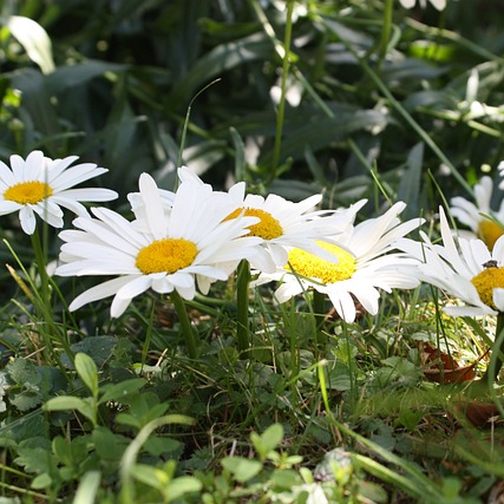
Prompt: What distance separates the stem of daisy seen at column 242, row 308 from the camera? Use inches.
Response: 18.3 in

Prompt: What distance separates point column 360, row 185 from the camera? Use inches.
Response: 25.8 in

Prompt: What distance separates point column 307, row 126 from the camera? Use inches.
Response: 27.4 in

